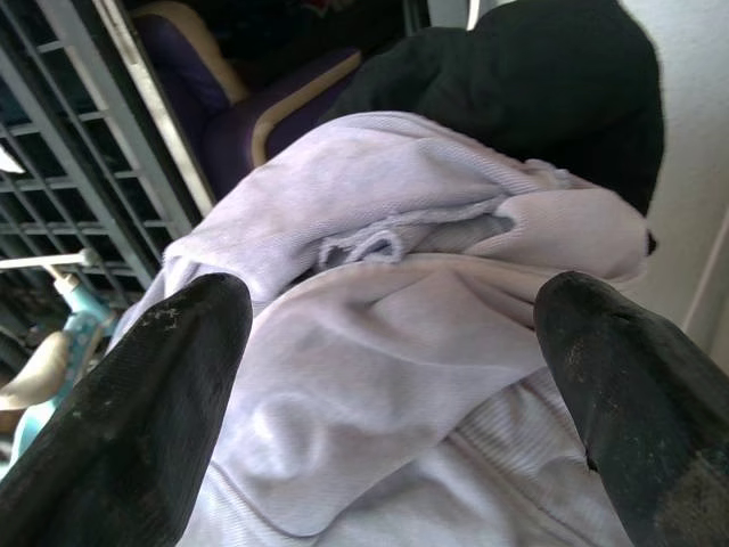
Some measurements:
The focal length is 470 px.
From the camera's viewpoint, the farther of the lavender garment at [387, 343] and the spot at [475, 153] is the spot at [475, 153].
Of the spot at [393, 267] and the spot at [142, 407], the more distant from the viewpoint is the spot at [393, 267].
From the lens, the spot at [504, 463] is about one hundred thirty-nine millimetres away.
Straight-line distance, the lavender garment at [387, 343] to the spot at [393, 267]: thirty-two millimetres.
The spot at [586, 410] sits eighty-six millimetres from the camera.
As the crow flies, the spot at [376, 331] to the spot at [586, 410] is seventy-three millimetres.
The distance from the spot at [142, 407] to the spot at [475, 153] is one hundred sixty-four millimetres.
